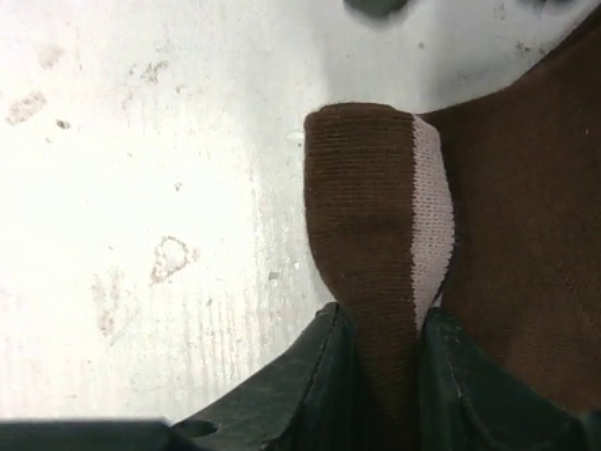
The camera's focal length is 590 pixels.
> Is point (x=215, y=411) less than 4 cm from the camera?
No.
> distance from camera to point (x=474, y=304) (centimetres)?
About 14.5 cm.
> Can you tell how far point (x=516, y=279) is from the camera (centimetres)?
About 14.4 cm.
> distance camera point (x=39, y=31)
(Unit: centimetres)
About 18.2 cm.
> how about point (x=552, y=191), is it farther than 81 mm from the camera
Yes.
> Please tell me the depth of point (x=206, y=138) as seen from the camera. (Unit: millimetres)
About 171 mm.
